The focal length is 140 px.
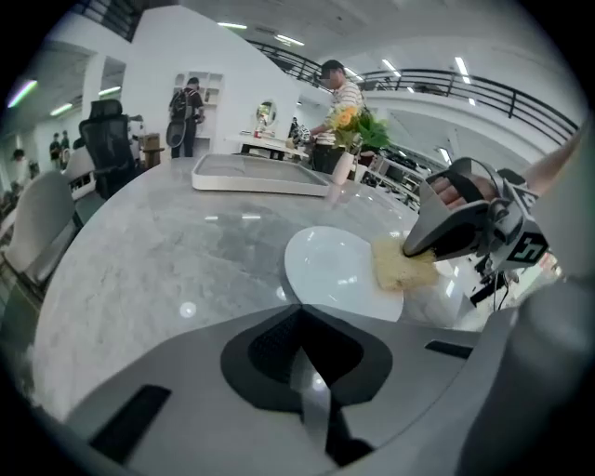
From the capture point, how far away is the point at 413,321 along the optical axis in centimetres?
12.4

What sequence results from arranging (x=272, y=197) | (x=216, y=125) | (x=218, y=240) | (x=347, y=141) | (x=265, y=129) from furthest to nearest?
(x=265, y=129) > (x=216, y=125) > (x=347, y=141) > (x=272, y=197) > (x=218, y=240)

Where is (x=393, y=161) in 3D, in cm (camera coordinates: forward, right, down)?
(252.7, 208.7, -166.4)

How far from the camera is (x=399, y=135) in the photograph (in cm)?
276.7

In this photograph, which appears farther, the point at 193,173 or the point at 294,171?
the point at 294,171

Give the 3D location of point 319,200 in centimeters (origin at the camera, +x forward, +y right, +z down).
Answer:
(31.8, 4.8, -8.5)

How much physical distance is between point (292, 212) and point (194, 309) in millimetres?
192

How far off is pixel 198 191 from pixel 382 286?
31.3 centimetres

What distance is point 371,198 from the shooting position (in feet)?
1.636

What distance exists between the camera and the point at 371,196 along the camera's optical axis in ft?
1.732

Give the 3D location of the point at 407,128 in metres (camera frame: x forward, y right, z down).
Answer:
(2.519, 2.795, -2.780)

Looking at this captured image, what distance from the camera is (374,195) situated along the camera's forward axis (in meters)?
0.561

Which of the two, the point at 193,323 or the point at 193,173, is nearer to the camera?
the point at 193,323

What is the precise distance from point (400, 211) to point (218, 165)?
2.131 ft

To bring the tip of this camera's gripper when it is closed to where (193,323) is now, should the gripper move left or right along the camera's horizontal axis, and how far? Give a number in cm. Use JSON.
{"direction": "left", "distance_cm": 8.4}

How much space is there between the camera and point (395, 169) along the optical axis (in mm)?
2933

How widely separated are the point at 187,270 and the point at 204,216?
0.088 metres

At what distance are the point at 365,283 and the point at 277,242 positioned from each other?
11.5cm

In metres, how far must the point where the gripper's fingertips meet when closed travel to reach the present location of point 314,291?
0.025

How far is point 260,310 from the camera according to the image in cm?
10.0

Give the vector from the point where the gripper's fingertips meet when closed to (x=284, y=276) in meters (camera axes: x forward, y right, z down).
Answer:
(0.024, -0.021, -0.014)

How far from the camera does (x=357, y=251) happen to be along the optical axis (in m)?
0.183

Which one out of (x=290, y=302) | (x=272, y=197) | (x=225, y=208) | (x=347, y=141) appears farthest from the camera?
(x=347, y=141)

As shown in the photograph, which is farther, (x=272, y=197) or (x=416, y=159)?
(x=416, y=159)

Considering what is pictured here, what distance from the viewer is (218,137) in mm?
2130

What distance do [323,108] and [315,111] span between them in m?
0.289
